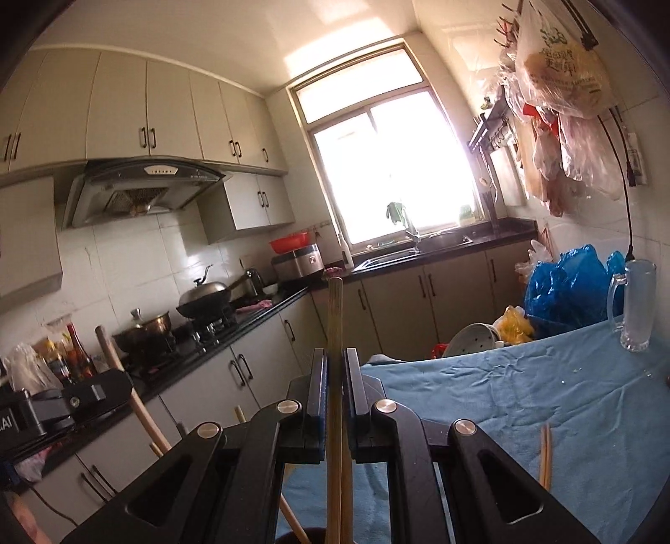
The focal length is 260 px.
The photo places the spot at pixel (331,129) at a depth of 193.8 centimeters.
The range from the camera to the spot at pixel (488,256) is 117.9 centimeters.
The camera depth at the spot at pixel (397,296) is 144.9 centimeters.
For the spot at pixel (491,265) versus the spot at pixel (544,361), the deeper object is the spot at pixel (491,265).
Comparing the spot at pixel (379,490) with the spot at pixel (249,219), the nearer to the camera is the spot at pixel (379,490).
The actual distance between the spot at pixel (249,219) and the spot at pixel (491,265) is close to 152.4 centimeters.
